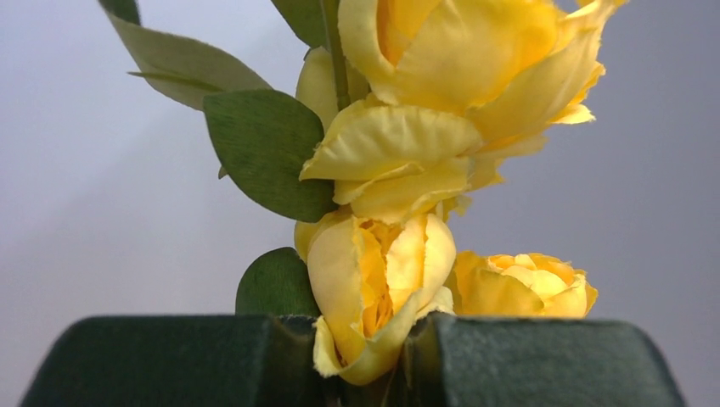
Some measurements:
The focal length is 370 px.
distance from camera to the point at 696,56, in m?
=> ~0.46 m
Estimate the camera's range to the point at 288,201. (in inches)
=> ~4 in
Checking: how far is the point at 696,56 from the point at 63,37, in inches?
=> ~32 in
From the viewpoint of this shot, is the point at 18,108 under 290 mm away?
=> nope
